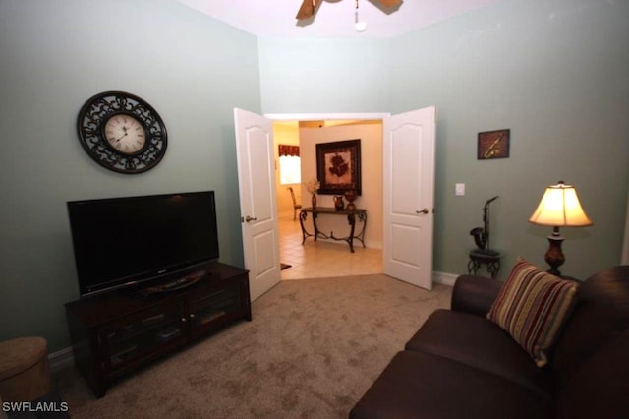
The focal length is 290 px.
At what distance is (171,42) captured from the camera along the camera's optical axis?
262 cm

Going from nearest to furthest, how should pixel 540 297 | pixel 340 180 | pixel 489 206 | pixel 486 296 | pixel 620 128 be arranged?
pixel 540 297 → pixel 486 296 → pixel 620 128 → pixel 489 206 → pixel 340 180

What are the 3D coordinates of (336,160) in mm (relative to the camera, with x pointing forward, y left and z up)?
(5270, -404, 888)

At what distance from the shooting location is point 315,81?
3447 millimetres

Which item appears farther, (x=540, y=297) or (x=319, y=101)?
(x=319, y=101)

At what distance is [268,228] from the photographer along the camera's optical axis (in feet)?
10.9

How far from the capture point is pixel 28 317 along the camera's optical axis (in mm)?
1973

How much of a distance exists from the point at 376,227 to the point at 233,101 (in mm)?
3124

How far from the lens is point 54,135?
6.56 feet

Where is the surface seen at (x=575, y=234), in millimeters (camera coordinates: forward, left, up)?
(2660, -2405, -231)

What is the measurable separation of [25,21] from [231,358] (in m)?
2.66

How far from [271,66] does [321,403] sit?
11.0ft

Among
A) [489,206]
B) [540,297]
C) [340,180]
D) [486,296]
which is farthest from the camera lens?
[340,180]

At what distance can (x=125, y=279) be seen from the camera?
80.8 inches

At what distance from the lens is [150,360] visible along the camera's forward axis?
200cm

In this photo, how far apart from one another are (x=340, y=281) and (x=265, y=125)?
2048 millimetres

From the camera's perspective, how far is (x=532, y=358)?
4.51ft

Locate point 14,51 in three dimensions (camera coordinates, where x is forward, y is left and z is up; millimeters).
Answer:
(1834, 1908, 1002)

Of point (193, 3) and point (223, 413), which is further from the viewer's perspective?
point (193, 3)

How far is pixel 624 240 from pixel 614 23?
1789 millimetres

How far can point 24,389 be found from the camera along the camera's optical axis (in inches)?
62.0

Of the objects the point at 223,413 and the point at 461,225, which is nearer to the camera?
the point at 223,413

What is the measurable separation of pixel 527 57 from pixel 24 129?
13.4ft
